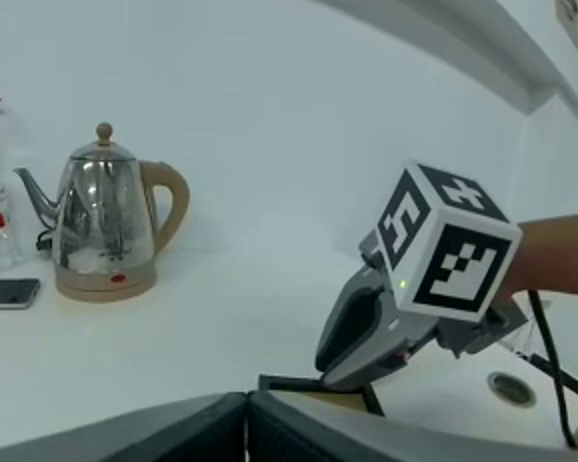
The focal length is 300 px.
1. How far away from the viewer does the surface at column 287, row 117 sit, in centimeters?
61.8 cm
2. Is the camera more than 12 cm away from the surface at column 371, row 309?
yes
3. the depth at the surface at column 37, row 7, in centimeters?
34.5 cm
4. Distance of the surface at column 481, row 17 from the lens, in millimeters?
716 mm
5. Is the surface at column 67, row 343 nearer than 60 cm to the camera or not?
yes
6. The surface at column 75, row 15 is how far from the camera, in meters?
0.383 m
